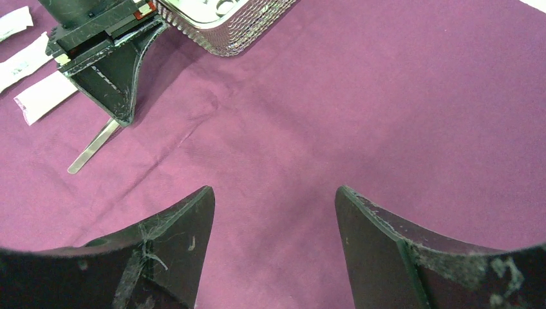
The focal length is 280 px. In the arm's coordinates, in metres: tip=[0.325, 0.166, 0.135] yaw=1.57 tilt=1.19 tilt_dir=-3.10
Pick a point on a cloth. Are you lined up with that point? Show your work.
Cloth: pixel (380, 99)
Where the gripper would land if lowered straight down: (290, 217)
Gap right in the picture ~ 0.098 m
Gap up in the picture ~ 0.121 m
Picture right, in the arm's axes = (cos(yaw), sin(yaw)) = (cos(1.57), sin(1.57)) = (0.001, 1.000)
Picture up, in the arm's axes = (-sin(yaw), cos(yaw)) = (-1.000, 0.001)
Move = gap right * picture right + gap up * picture up = 0.098 * (0.001, 1.000) + 0.121 * (-1.000, 0.001) = (-0.121, 0.098) m
Target = tip + move = (0.325, 0.166) + (-0.121, 0.098) = (0.204, 0.264) m
Length of the move = sqrt((-0.121)**2 + 0.098**2) = 0.156 m
Lined up (within 0.02 m)? 0.156 >= 0.02, so no
